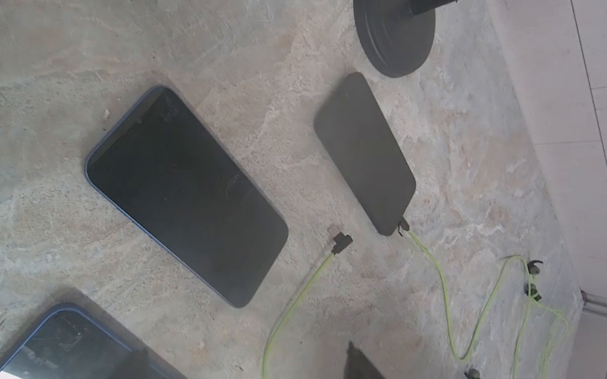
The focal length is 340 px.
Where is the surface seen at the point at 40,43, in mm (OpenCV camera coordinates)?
(-133, -69, 149)

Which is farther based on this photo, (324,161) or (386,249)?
(386,249)

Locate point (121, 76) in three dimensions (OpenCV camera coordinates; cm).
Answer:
(-10.5, -6.1, 17.7)

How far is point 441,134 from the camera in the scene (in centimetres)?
41.5

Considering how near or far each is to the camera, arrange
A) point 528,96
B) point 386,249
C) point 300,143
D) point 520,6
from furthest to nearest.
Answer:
1. point 528,96
2. point 520,6
3. point 386,249
4. point 300,143

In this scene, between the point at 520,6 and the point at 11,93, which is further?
the point at 520,6

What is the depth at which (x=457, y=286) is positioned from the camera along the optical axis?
1.517ft

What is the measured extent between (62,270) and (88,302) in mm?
23

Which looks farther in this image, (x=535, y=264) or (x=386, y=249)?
(x=535, y=264)

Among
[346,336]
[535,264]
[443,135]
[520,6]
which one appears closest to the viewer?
[346,336]

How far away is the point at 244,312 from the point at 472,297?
0.358 m

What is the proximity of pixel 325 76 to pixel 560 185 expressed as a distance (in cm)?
59.6

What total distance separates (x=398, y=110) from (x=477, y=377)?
1.204 ft

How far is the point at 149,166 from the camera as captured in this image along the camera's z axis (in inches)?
7.17

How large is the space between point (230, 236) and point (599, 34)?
553mm

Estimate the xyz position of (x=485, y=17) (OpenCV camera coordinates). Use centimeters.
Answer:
(23.0, -21.0, 47.1)

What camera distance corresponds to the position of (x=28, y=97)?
148 mm

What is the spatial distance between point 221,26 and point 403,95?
21.3cm

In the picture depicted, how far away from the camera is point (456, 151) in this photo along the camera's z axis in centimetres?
44.2

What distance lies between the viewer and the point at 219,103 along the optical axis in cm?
22.1

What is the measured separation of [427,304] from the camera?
0.420 meters

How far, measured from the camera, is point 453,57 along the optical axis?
42.4cm

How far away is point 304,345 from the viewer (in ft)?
0.956
